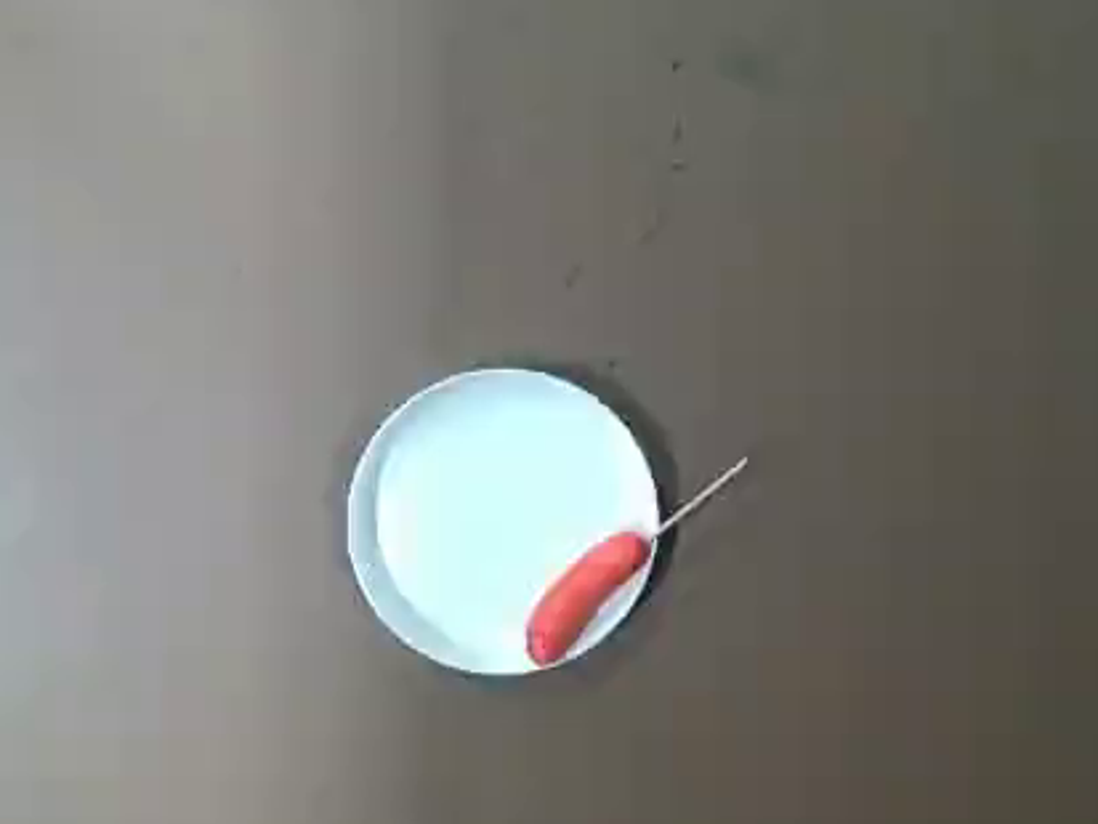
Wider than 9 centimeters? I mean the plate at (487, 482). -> yes
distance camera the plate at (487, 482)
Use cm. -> Around 61.7 centimeters.
